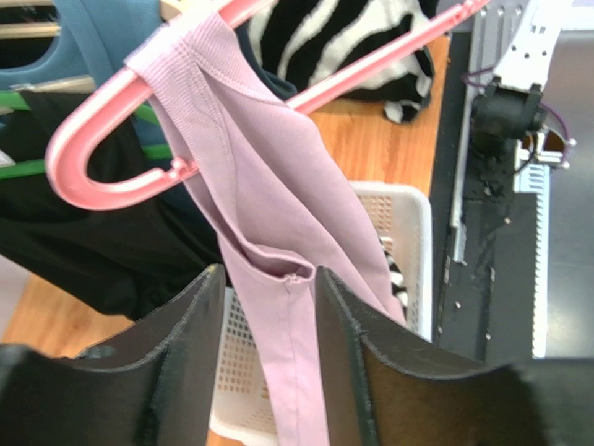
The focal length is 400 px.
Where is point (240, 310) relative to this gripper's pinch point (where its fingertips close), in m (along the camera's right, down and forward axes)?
(-0.072, 0.104, 0.421)

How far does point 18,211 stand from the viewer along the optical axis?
0.401 meters

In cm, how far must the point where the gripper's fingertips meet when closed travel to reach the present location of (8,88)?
35.8

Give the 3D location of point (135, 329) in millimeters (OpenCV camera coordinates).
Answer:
(-35, 23, 85)

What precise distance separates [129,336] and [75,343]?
0.719 metres

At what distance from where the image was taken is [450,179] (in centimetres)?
67.1

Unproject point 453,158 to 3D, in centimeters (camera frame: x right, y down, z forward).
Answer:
(26.0, -10.7, 68.5)

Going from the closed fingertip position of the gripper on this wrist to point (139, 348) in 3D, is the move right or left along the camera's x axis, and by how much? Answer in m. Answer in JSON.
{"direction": "left", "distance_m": 0.019}

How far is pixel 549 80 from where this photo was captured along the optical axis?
2.317ft

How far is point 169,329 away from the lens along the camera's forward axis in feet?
0.279

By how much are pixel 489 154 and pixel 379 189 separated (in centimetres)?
21.0

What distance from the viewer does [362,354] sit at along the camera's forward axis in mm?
76

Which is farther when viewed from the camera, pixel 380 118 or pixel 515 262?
pixel 380 118

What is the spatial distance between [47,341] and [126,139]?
595 millimetres

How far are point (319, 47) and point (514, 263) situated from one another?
0.445 metres

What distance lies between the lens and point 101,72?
0.313 m

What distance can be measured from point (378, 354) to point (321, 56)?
0.665 m

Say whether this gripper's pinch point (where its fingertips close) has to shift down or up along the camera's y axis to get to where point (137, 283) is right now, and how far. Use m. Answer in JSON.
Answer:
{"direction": "down", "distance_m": 0.071}

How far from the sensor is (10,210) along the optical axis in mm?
397

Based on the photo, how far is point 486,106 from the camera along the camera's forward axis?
556 millimetres

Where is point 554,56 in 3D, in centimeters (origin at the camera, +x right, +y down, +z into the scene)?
(44.6, -29.0, 72.3)

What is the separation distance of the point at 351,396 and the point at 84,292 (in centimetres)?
56.7

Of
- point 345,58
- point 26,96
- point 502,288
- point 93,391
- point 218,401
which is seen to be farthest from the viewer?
point 345,58

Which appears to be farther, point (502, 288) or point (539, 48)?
point (502, 288)

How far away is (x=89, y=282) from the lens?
0.536m

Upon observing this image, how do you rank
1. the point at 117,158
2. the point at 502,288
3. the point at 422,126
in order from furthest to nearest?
the point at 422,126 → the point at 502,288 → the point at 117,158

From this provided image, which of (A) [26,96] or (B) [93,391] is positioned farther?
(A) [26,96]
